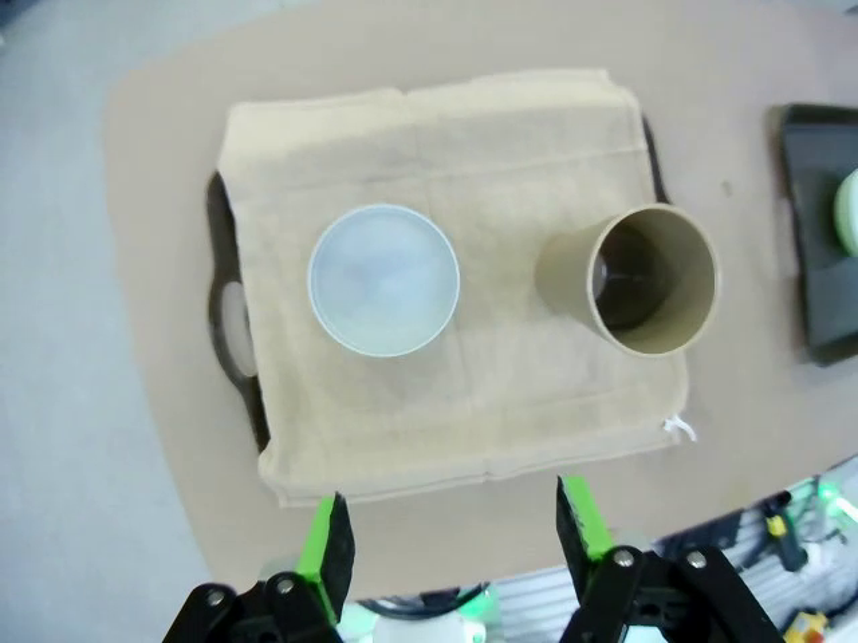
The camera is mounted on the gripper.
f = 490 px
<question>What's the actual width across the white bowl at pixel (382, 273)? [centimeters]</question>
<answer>Around 12.2 cm.</answer>
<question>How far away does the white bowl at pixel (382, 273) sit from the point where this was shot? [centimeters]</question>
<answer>Around 39.1 cm.</answer>
